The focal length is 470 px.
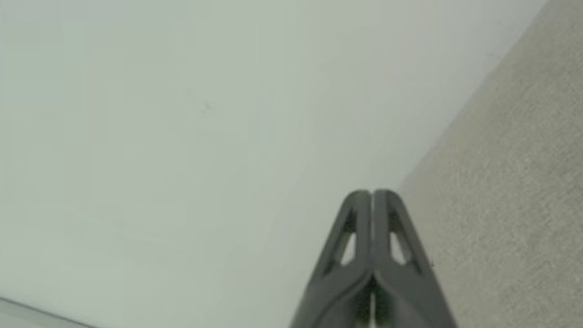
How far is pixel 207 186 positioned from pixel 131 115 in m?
0.160

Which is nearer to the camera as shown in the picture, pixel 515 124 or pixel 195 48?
pixel 515 124

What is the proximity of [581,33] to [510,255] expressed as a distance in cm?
15.7

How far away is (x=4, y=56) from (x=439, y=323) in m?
0.831

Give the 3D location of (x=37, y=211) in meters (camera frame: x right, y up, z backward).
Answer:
(-0.453, -0.087, -0.926)

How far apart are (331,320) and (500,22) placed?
58.2 cm

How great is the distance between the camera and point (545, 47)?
1.081 ft

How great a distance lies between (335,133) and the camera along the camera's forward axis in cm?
70.5

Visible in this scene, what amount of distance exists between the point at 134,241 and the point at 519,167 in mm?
800

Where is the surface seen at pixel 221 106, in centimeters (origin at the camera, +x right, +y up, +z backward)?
(-10.1, 8.4, -72.1)

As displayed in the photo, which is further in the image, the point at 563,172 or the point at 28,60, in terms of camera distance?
the point at 28,60

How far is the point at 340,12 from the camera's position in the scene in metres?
0.599

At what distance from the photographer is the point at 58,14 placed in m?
0.693

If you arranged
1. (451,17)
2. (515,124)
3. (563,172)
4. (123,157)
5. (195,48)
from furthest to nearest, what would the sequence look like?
1. (123,157)
2. (195,48)
3. (451,17)
4. (515,124)
5. (563,172)

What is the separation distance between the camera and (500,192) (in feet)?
0.973

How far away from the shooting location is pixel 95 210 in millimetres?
912

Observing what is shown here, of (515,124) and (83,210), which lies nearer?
(515,124)

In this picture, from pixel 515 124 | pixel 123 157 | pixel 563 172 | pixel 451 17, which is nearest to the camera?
pixel 563 172

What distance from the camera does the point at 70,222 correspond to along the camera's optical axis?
0.945 meters

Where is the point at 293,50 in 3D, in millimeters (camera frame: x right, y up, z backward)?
(5, 152, -643)

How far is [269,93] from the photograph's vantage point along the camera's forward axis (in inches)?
27.12

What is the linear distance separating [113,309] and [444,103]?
0.867 metres

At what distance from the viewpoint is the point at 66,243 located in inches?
38.67
